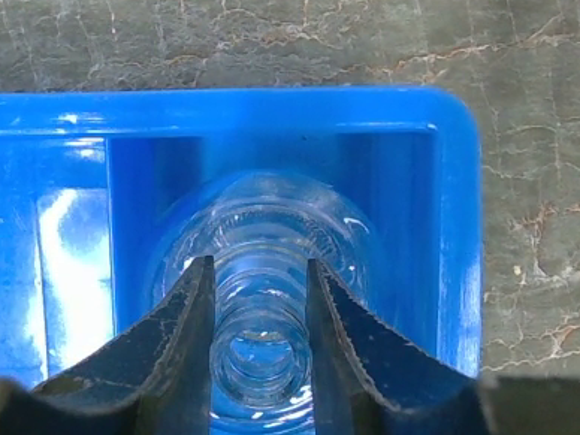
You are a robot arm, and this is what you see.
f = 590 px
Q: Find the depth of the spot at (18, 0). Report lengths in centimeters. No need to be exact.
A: 20 centimeters.
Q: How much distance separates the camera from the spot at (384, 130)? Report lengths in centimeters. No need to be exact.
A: 14 centimeters.
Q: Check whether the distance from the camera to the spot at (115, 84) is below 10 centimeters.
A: No.
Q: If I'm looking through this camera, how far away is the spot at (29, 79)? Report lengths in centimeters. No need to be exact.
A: 21 centimeters.
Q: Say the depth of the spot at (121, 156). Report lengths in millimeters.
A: 162 millimeters.
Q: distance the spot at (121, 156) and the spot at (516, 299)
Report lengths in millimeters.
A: 159 millimeters.
